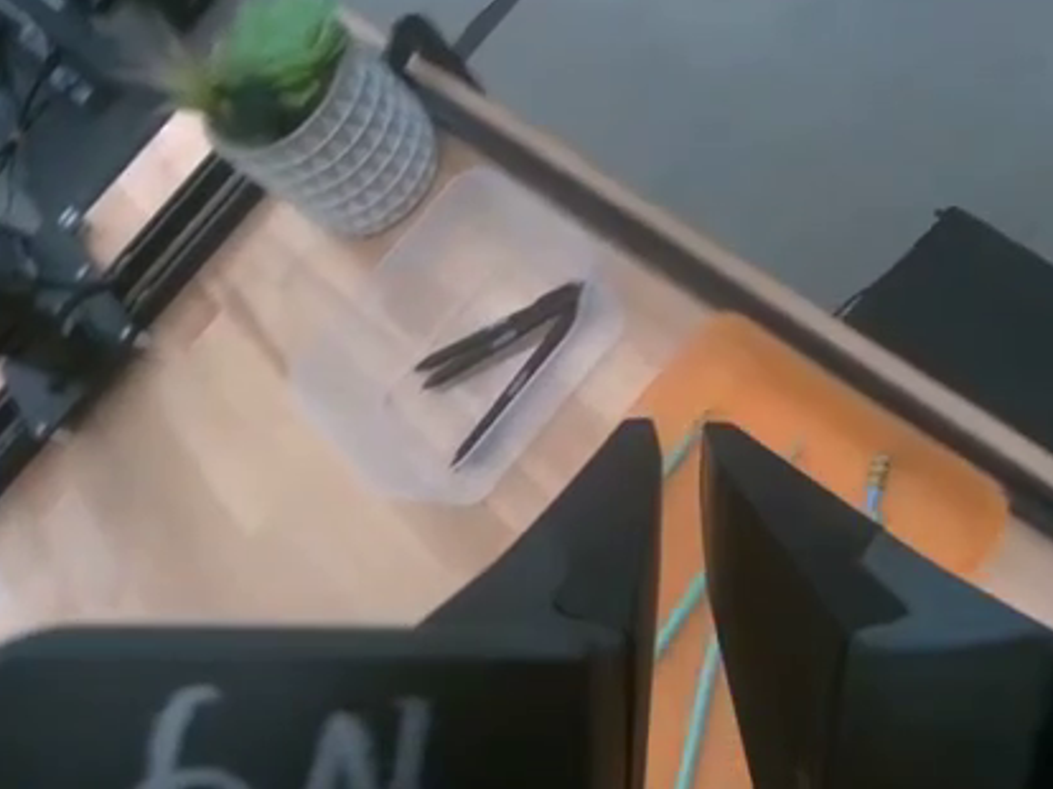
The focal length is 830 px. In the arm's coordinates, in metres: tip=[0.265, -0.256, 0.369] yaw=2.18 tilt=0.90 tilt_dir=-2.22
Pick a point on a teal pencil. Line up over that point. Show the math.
Teal pencil: at (700, 706)
Going straight down, the gripper lands at: (895, 683)
Error right in the picture: about -0.103 m
Error up in the picture: about -0.008 m
Picture right, in the arm's axes = (cos(yaw), sin(yaw)) = (cos(2.18), sin(2.18)) = (-0.572, 0.820)
Picture up, in the arm's axes = (-sin(yaw), cos(yaw)) = (-0.820, -0.572)
Move = error right * picture right + error up * picture up = -0.103 * (-0.572, 0.820) + (-0.008) * (-0.820, -0.572) = (0.065, -0.080) m
Target = tip + move = (0.265, -0.256) + (0.065, -0.080) = (0.330, -0.336) m
Length of the move = sqrt(0.065^2 + (-0.080)^2) = 0.103 m
Already lined up (within 0.02 m)? 0.103 >= 0.02, so no
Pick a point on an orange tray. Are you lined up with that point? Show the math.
Orange tray: at (741, 377)
Going straight down, the gripper lands at: (895, 683)
Error right in the picture: about -0.062 m
Error up in the picture: about 0.173 m
Picture right, in the arm's axes = (cos(yaw), sin(yaw)) = (cos(2.18), sin(2.18)) = (-0.572, 0.820)
Picture up, in the arm's axes = (-sin(yaw), cos(yaw)) = (-0.820, -0.572)
Move = error right * picture right + error up * picture up = -0.062 * (-0.572, 0.820) + 0.173 * (-0.820, -0.572) = (-0.106, -0.150) m
Target = tip + move = (0.265, -0.256) + (-0.106, -0.150) = (0.159, -0.406) m
Length of the move = sqrt((-0.106)^2 + (-0.150)^2) = 0.184 m
Lined up (within 0.02 m)? 0.184 >= 0.02, so no
